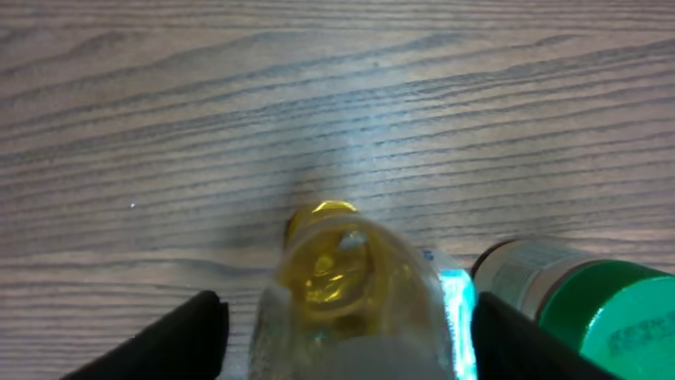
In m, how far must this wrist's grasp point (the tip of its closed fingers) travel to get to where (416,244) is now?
0.112

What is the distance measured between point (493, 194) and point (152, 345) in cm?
18.9

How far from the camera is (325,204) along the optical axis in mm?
194

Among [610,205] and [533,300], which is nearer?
[533,300]

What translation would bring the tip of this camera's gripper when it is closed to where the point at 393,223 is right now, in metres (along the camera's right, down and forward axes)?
(0.033, -0.015, 0.102)

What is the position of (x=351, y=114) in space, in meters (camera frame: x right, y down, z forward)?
(0.008, -0.043, 0.195)

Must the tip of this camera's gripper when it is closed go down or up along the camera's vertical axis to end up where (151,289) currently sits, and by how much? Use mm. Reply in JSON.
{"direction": "down", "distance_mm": 20}

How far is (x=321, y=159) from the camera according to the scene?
19.4 centimetres

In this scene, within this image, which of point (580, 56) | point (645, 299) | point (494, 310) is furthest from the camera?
point (580, 56)

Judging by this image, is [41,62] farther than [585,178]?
No

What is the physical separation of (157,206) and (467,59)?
0.640ft

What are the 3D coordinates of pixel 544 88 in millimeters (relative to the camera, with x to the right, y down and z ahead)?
(124, -62, 205)

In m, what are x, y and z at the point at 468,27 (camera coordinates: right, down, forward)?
(0.077, -0.096, 0.200)

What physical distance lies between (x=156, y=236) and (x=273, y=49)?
12.2 centimetres

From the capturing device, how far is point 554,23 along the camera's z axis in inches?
8.07

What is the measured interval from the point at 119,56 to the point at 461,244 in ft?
0.716

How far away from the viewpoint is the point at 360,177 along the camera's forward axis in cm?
19.6

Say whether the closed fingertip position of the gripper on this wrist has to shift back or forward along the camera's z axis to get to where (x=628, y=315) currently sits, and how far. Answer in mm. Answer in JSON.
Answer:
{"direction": "forward", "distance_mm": 24}

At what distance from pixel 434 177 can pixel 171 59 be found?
0.161 meters

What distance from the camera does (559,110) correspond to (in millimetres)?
205

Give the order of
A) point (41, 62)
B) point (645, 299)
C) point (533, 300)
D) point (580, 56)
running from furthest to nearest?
point (580, 56)
point (41, 62)
point (533, 300)
point (645, 299)

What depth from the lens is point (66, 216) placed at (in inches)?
7.18

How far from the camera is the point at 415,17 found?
0.649ft

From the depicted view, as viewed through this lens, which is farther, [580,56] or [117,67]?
[580,56]

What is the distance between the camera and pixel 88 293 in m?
0.184

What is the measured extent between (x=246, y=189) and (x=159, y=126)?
5.8 centimetres

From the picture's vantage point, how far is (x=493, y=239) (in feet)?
0.664
